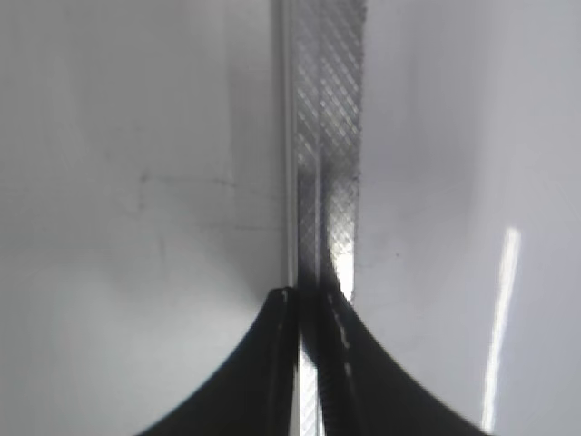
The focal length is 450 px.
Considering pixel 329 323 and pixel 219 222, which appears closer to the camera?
pixel 329 323

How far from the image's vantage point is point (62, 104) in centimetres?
10.4

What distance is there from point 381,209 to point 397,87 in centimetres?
3.1

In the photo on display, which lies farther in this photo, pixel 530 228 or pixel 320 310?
pixel 530 228

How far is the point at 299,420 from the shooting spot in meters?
0.122

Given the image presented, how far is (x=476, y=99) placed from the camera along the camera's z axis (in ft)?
0.370

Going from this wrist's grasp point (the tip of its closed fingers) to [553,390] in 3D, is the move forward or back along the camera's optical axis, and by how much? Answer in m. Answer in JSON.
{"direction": "forward", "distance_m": 0.025}

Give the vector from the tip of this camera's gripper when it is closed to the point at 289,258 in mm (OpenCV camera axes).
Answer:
(-3, -17, 0)

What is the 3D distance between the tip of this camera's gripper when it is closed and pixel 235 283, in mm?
20

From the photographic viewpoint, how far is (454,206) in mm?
121

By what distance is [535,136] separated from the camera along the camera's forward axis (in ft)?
0.387

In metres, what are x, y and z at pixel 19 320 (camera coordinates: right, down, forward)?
(-0.070, 0.030, 0.117)

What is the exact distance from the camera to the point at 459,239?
12.4 cm

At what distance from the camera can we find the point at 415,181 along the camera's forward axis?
117mm

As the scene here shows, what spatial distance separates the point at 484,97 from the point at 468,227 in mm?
35

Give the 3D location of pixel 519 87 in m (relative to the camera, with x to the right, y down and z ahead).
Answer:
(0.058, -0.029, 0.114)

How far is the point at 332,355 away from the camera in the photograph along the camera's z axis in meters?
0.086

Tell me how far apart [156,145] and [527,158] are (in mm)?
96

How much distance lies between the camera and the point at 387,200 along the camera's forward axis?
117 mm

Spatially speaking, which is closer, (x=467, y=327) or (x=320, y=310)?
(x=320, y=310)

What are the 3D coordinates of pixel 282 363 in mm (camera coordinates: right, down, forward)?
(-1, 30, 83)

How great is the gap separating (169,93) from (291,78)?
2.9cm

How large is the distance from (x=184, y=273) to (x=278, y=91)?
54 millimetres

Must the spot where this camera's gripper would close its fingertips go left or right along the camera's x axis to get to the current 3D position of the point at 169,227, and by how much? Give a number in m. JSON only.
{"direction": "left", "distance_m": 0.034}

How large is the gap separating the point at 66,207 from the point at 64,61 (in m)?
0.035
